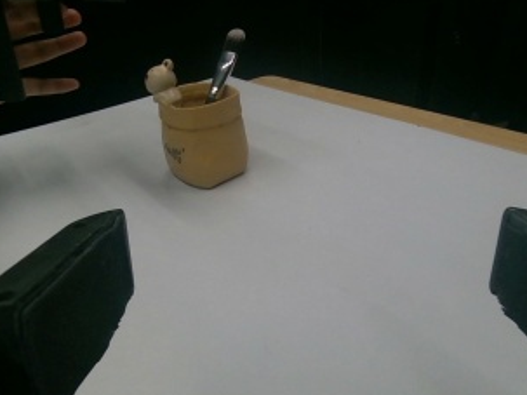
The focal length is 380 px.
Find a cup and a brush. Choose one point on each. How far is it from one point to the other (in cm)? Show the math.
Cup: at (204, 131), depth ≈ 31.7 cm
Brush: at (237, 37), depth ≈ 34.4 cm
Difference in the image plane ≈ 9.4 cm
Depth difference = 34.4 - 31.7 = 2.7 cm
Straight-line distance = sqrt(difference in the image plane^2 + depth difference^2) = sqrt(9.4^2 + 2.7^2) = 9.8 cm
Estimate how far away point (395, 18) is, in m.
1.354
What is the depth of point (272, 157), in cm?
39.0
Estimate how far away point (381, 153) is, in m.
0.378
